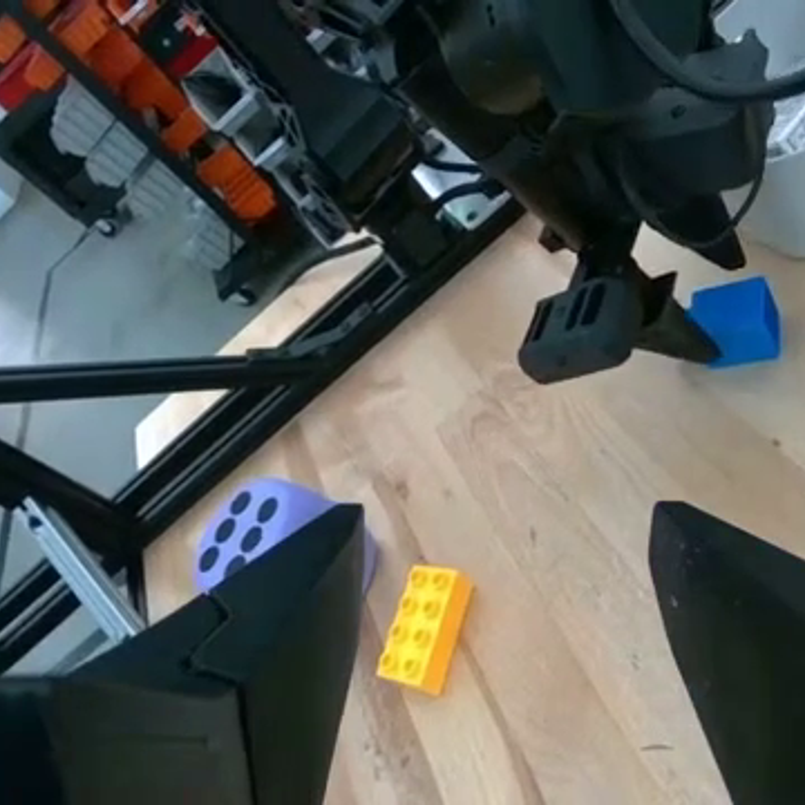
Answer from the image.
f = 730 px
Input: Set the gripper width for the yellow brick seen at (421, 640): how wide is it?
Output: 3.5 cm
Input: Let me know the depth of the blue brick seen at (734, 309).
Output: 37.3 cm
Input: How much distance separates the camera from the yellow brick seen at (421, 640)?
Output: 38.3 cm
